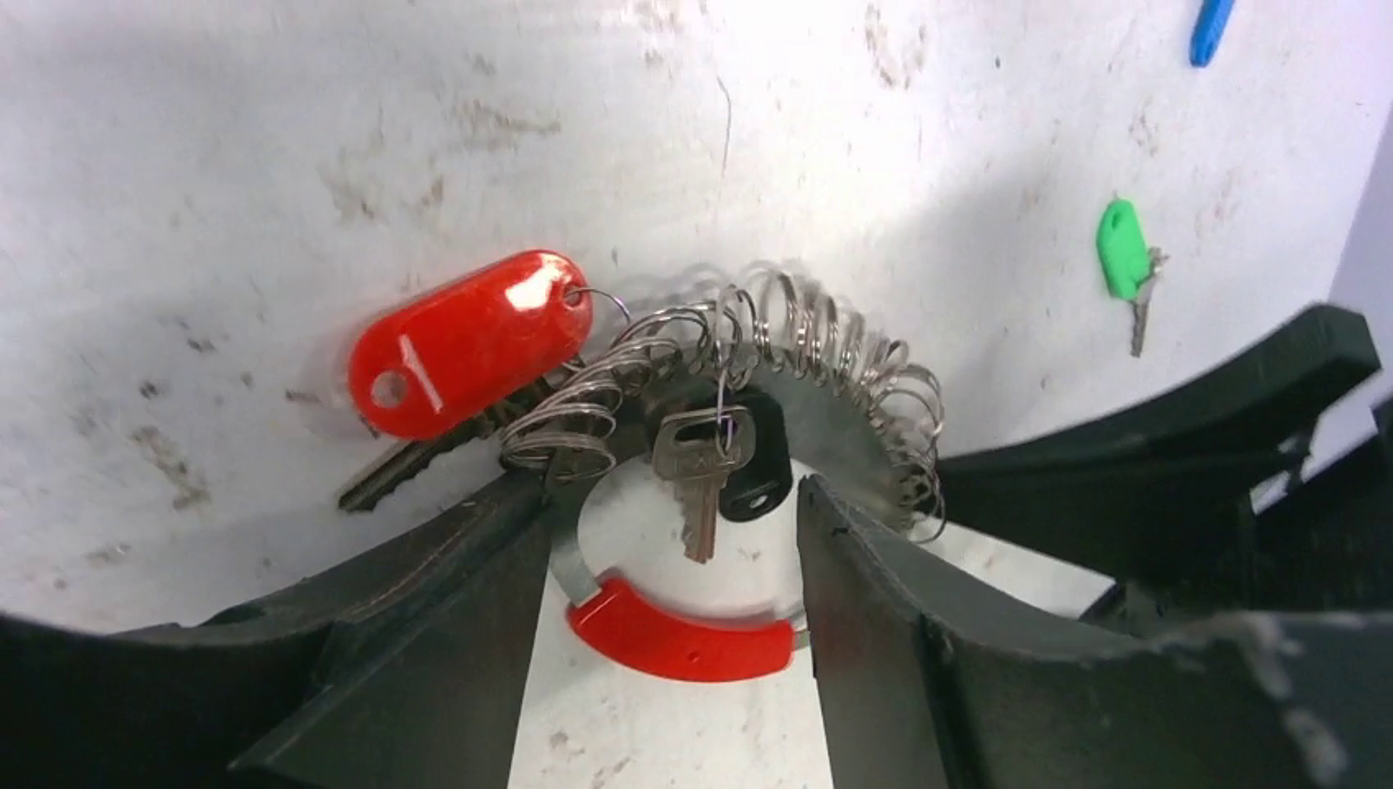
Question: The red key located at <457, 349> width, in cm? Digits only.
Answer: 2.2

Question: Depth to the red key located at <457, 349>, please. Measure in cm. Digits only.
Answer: 12.4

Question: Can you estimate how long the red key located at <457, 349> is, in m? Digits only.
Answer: 0.046

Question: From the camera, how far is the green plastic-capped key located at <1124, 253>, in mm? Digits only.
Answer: 283

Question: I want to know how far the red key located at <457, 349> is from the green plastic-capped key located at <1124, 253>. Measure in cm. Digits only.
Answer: 27.2

